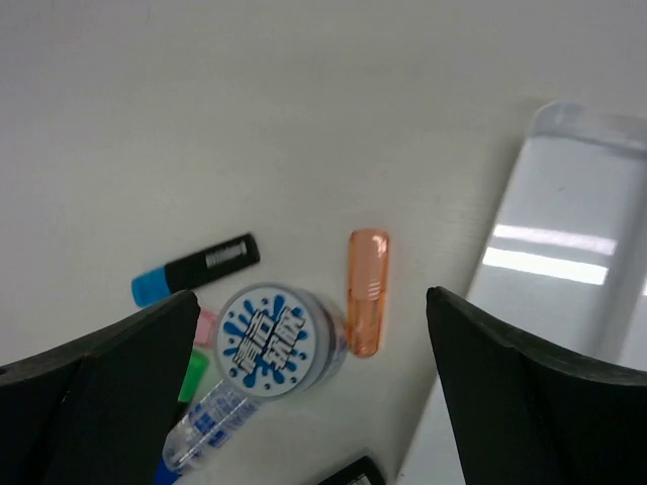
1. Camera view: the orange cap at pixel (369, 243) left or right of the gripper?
right
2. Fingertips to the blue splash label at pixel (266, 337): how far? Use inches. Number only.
3.1
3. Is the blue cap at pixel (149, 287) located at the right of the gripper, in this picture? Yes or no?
No
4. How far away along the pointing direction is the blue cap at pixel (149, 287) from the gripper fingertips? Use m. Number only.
0.091
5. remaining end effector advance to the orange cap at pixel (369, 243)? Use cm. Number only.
9.4
